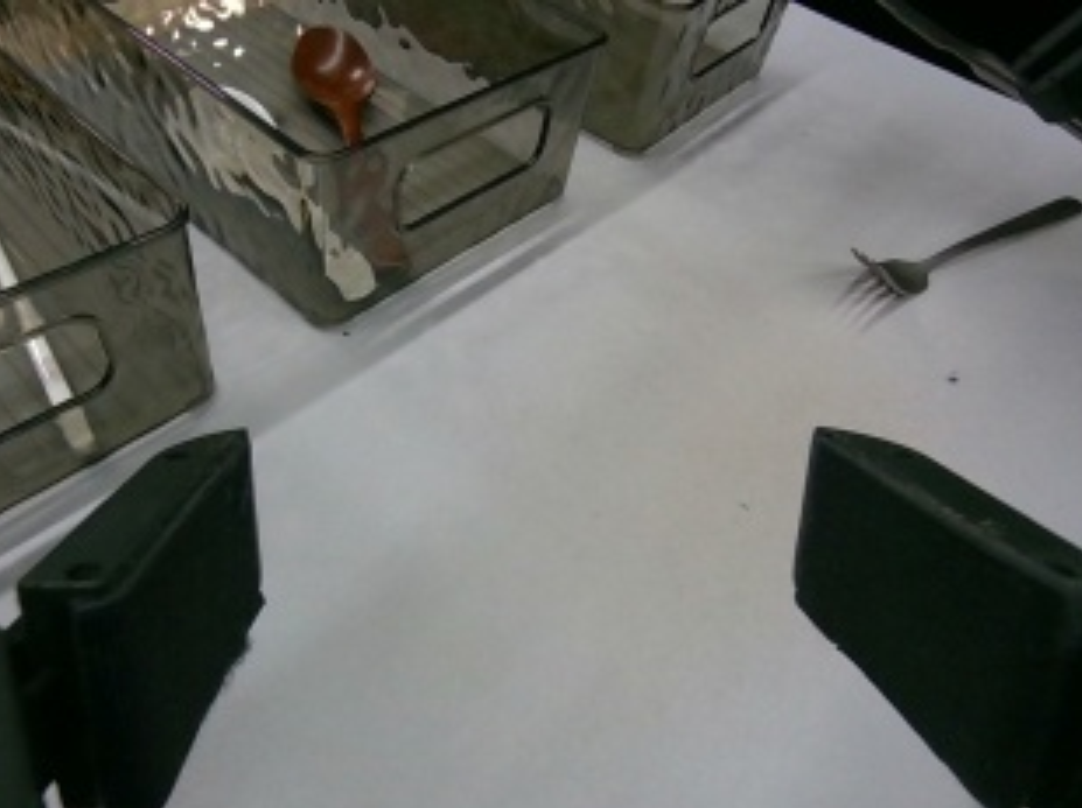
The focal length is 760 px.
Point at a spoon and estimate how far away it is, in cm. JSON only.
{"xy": [330, 68], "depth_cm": 36.8}
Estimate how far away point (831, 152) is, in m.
0.42
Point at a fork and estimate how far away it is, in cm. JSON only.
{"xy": [898, 274], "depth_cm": 35.1}
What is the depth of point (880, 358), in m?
0.32
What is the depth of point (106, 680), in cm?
6.5
